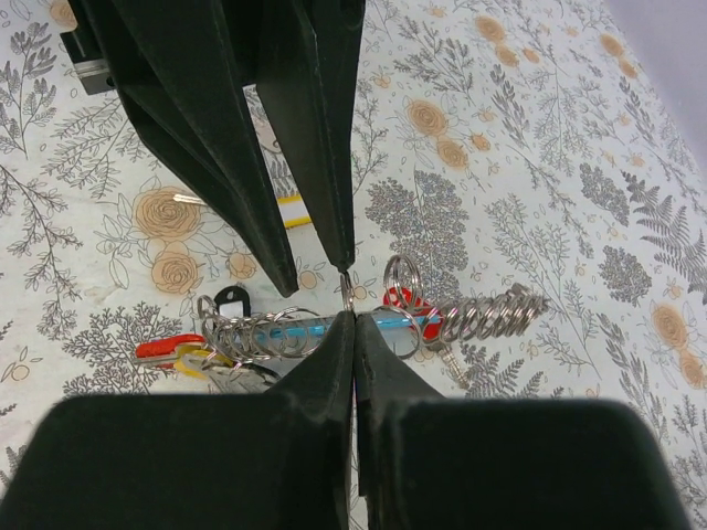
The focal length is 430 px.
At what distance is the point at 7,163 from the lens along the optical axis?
0.825 ft

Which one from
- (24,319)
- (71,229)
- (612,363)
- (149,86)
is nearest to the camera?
(149,86)

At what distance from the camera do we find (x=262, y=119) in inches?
12.75

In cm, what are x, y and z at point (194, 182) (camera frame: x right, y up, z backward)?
(-5.5, 3.0, -14.6)

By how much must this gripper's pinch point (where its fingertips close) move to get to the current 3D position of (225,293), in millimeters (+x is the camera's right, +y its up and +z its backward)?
(-79, 4, -114)

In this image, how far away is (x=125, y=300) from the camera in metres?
0.24

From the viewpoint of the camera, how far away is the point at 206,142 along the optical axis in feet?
0.35

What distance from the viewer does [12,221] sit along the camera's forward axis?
240 mm

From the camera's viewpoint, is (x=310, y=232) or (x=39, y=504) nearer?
(x=39, y=504)

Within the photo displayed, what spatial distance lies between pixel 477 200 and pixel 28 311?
32.0 cm

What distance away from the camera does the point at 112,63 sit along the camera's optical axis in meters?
0.12

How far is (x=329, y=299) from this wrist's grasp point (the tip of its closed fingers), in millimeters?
137

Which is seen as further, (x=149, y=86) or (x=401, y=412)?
(x=149, y=86)

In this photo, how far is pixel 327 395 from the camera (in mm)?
78

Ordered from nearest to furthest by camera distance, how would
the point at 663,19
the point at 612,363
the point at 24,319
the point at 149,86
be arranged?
the point at 149,86 → the point at 24,319 → the point at 612,363 → the point at 663,19

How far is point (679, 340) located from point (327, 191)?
0.40 meters

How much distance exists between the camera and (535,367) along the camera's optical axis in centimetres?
31.9

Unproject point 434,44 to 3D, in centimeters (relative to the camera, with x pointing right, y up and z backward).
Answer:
(7.8, 22.6, -43.1)

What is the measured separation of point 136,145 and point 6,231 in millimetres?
91

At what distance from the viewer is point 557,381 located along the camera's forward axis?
32.0cm

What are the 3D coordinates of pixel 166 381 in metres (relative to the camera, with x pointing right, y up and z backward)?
(-0.104, -0.061, -0.235)

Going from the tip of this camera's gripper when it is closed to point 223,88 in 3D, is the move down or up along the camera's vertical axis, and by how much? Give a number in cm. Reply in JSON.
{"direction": "up", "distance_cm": 6.1}

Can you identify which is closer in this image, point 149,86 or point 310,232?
point 149,86

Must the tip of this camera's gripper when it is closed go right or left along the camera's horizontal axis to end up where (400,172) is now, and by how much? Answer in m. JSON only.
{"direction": "right", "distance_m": 0.035}

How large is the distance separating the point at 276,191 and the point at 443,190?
5.45 inches

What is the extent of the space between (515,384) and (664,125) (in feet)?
1.39

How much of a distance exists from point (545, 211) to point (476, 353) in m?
0.16
